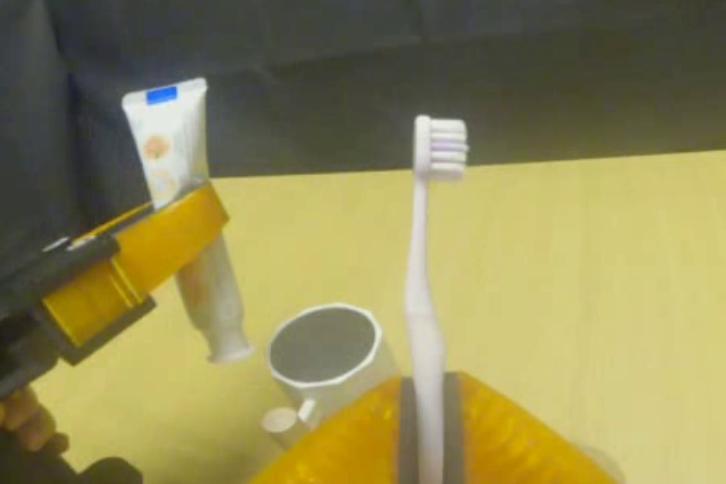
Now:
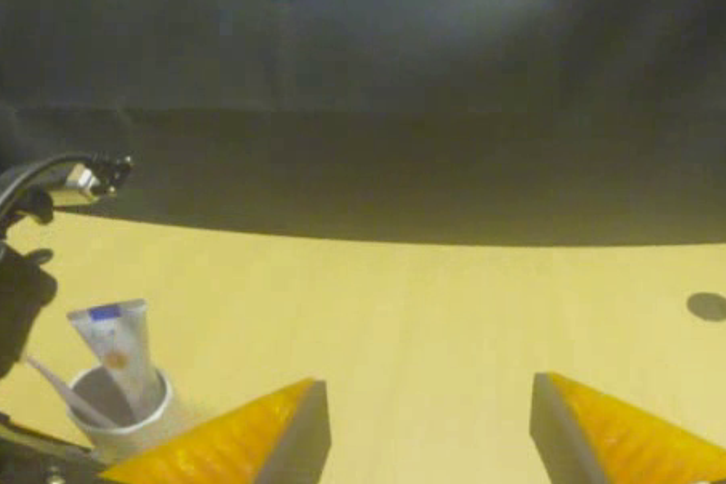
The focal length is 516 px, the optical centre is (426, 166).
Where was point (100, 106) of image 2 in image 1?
[238, 69]
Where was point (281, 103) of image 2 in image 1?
[430, 38]
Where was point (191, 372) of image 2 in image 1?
[383, 314]
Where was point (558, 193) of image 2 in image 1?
[717, 99]
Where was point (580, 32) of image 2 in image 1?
out of view
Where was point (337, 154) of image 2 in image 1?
[495, 82]
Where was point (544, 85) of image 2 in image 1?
out of view
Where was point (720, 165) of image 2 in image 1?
out of view
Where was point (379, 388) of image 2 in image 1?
[576, 303]
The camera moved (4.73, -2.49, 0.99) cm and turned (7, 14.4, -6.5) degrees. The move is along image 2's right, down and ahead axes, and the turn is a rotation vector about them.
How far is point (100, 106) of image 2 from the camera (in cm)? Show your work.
In image 1: (238, 69)
Lens distortion: too large to triangulate
Depth by eye ≈ 72.5 cm
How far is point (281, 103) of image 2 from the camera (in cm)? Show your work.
In image 1: (430, 38)
Lens distortion: too large to triangulate
Depth by eye ≈ 66.7 cm
